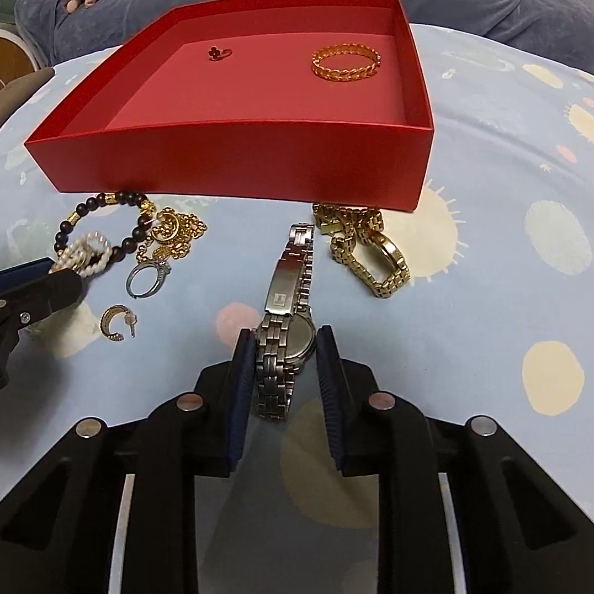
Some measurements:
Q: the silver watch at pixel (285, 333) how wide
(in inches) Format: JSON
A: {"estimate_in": 0.8}
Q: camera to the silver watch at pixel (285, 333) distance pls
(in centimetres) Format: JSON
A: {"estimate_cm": 12.2}
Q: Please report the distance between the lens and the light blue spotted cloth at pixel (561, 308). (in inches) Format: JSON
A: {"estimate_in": 4.6}
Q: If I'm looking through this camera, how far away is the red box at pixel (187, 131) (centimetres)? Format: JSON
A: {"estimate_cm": 14.4}
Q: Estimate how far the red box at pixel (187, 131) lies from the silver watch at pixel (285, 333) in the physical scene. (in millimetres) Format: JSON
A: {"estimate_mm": 98}
